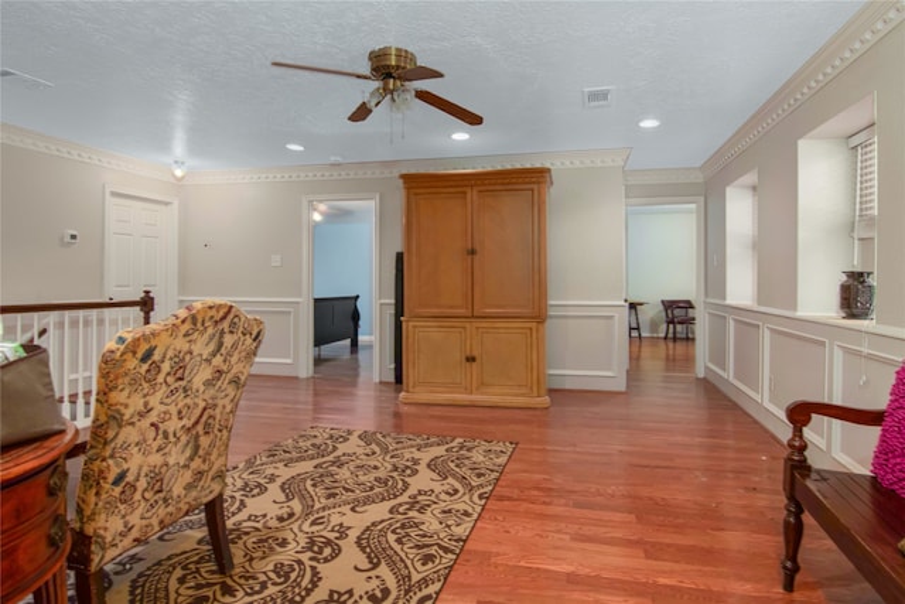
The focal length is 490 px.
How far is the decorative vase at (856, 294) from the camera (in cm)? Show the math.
Edge pixels: (856, 270), (856, 319)
Physical size: about 27.6 cm
Size in the image = 319 - 270 = 49 px
Depth = focal length * physical size / size in the image = 490 * 27.6 / 49 = 276.0 cm
